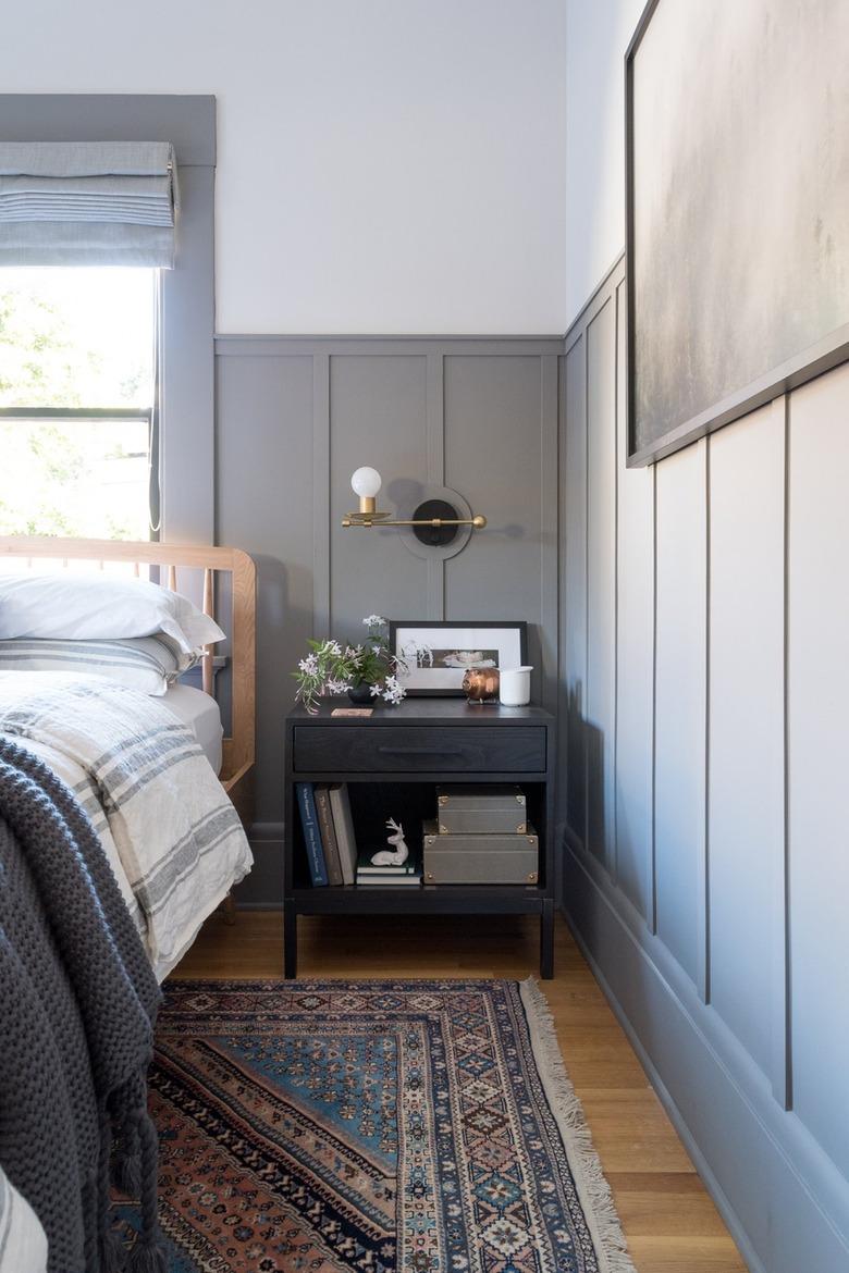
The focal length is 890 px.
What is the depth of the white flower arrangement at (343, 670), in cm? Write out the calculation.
Endpoints: (295, 668), (403, 667)
True size ≈ 29.3 cm
Size in pixels = √((403 - 295)² + (668 - 667)²) = 108 px
Depth = focal length · true size / size in pixels = 890 · 29.3 / 108 = 241.5 cm
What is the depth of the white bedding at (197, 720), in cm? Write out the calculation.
Endpoints: (166, 692), (221, 767)
True size ≈ 24.1 cm
Size in pixels = √((221 - 166)² + (767 - 692)²) = 93 px
Depth = focal length · true size / size in pixels = 890 · 24.1 / 93 = 230.6 cm
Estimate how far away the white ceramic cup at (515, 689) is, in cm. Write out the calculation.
Endpoints: (516, 667), (516, 707)
True size ≈ 10.7 cm
Size in pixels = 707 - 667 = 40 px
Depth = focal length · true size / size in pixels = 890 · 10.7 / 40 = 238.1 cm
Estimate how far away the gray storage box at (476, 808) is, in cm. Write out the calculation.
Endpoints: (436, 812), (527, 811)
True size ≈ 22.4 cm
Size in pixels = √((527 - 436)² + (812 - 811)²) = 91 px
Depth = focal length · true size / size in pixels = 890 · 22.4 / 91 = 219.1 cm
